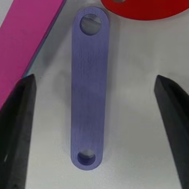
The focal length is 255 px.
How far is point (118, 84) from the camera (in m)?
0.135
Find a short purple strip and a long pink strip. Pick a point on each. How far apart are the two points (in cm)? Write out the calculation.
Short purple strip: at (89, 90), depth ≈ 13.2 cm
Long pink strip: at (30, 23), depth ≈ 11.9 cm
Offset across the image ≈ 4.2 cm
Depth offset = 13.2 − 11.9 = 1.3 cm
Total distance = √(offset across the image² + depth offset²) = √(4.2² + 1.3²) = 4.4 cm
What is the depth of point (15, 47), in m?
0.123
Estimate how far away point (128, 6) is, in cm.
11.6
